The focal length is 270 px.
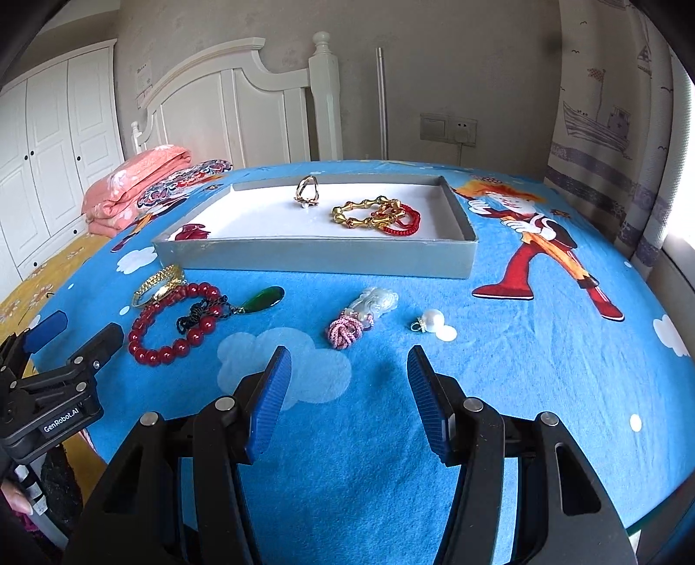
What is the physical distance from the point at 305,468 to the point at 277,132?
103.6 centimetres

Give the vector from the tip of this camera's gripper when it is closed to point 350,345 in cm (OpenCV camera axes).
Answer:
(0.0, -0.3, 2.1)

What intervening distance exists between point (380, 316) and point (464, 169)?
454 millimetres

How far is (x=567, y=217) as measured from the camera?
0.968ft

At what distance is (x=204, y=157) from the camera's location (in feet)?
3.44

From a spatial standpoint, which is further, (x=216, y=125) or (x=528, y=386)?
(x=216, y=125)

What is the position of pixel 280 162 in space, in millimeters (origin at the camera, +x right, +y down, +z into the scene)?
(-267, -480, 931)

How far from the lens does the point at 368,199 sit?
0.958 ft

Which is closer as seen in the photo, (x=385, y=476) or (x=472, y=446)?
(x=472, y=446)

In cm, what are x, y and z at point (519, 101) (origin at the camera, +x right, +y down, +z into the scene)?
(49.9, -54.5, 52.3)

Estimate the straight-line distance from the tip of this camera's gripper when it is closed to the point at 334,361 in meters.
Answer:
0.02

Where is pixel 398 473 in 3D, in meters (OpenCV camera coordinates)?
(0.020, 0.078, 0.091)

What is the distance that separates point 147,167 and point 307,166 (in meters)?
0.96

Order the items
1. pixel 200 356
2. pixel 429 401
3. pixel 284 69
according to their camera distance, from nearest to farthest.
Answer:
pixel 429 401
pixel 200 356
pixel 284 69

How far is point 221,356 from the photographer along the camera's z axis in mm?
147

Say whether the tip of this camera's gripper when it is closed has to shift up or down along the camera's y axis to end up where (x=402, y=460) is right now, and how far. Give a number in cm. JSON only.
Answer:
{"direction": "down", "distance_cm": 3.7}

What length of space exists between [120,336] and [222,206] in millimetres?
236

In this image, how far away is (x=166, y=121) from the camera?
1007 millimetres

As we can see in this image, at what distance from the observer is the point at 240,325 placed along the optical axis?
16.8 centimetres

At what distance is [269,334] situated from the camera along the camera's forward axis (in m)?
0.16

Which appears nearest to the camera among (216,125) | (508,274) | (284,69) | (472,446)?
(472,446)

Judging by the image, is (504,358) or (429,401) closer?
(429,401)

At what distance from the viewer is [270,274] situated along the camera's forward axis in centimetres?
21.1

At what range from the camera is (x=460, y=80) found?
565 mm

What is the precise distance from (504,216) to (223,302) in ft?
1.03

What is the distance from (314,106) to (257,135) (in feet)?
0.92

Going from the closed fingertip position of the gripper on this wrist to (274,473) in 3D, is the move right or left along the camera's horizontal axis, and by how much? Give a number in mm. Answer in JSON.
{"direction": "left", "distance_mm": 34}
